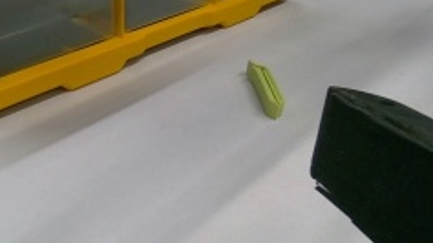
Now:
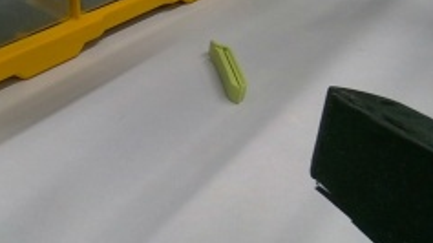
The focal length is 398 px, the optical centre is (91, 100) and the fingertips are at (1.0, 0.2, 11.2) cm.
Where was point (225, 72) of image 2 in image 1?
[263, 89]
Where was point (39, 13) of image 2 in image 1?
[85, 31]
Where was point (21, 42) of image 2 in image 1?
[68, 56]
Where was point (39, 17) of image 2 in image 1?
[85, 34]
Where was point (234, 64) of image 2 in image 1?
[272, 82]
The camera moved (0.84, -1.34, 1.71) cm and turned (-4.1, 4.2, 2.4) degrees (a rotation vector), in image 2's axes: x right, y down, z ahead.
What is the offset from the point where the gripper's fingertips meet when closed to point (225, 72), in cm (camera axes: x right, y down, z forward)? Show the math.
Match in image 1: (263, 89)
Lens distortion: small
With the camera's turn undone = (263, 89) rotated by (4.1, -4.2, -2.4) degrees = (229, 55)
Disparity in y = 55 - 72 = -17 px
Pixels from centre = 55 - 100 = -45 px
Depth = (focal length * move down - pixels from centre * move ahead) / disparity = (398 * (-1.34) - (-45) * 1.71) / (-17) = (-533.32 - (-76.95)) / (-17) = -456.37 / (-17) = 26.8 cm
Right of the camera = (x - centre x) * depth / focal length = (225 - 91) * 26.8 / 398 = 9.0 cm
Down from the camera = (y - centre y) * depth / focal length = (72 - 100) * 26.8 / 398 = -1.9 cm
From the fingertips = (right, down, depth) - fingertips = (9.0, -1.9, 26.8) - (1.0, 0.2, 11.2) = (8.0, -2.1, 15.6) cm
Between the fingers? no
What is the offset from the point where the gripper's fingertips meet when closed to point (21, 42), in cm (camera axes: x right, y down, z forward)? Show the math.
Match in image 1: (68, 56)
Lens distortion: small
With the camera's turn undone = (68, 56) rotated by (4.1, -4.2, -2.4) degrees = (36, 28)
Disparity in x = 36 - 21 = 15 px
Pixels from centre = 36 - 91 = -55 px
Depth = (focal length * move right - pixels from centre * move ahead) / disparity = (398 * 0.84 - (-55) * 1.71) / 15 = (334.32 - (-94.05)) / 15 = 428.37 / 15 = 28.6 cm
Right of the camera = (x - centre x) * depth / focal length = (21 - 91) * 28.6 / 398 = -5.0 cm
Down from the camera = (y - centre y) * depth / focal length = (42 - 100) * 28.6 / 398 = -4.2 cm
From the fingertips = (right, down, depth) - fingertips = (-5.0, -4.2, 28.6) - (1.0, 0.2, 11.2) = (-6.0, -4.4, 17.4) cm
Between the fingers? no
